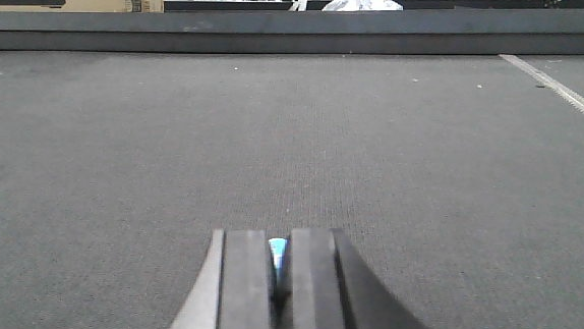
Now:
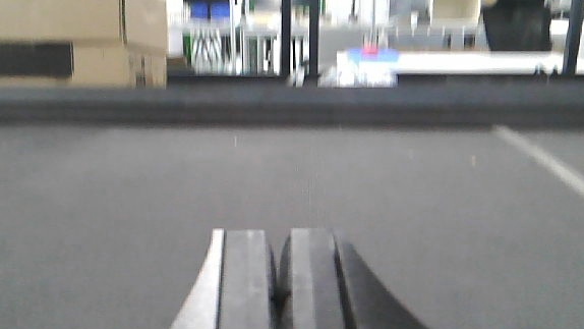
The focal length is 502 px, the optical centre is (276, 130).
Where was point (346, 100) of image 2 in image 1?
[350, 26]
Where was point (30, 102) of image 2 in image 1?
[23, 27]
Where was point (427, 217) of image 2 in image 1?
[431, 141]
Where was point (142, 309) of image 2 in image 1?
[145, 226]
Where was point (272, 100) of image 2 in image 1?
[273, 26]
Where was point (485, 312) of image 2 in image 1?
[488, 229]
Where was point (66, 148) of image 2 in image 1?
[63, 74]
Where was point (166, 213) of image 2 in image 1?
[166, 137]
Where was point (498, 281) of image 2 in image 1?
[501, 201]
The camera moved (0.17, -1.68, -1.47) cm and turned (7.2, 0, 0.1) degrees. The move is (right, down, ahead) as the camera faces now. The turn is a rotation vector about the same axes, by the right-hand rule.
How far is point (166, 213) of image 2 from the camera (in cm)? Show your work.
Match in image 1: (166, 137)
Lens distortion: small
Corrected for the turn = (166, 137) rotated by (-7.2, 0, -0.1) degrees = (165, 201)
Parallax in y = 201 - 213 = -12 px
Pixels from centre = 201 - 130 = 71 px
Depth = (focal length × move down - pixels from centre × move ahead) / parallax = (502 × (-1.68) - 71 × (-1.47)) / (-12) = (-843.36 - (-104.37)) / (-12) = -738.99 / (-12) = 61.6 cm
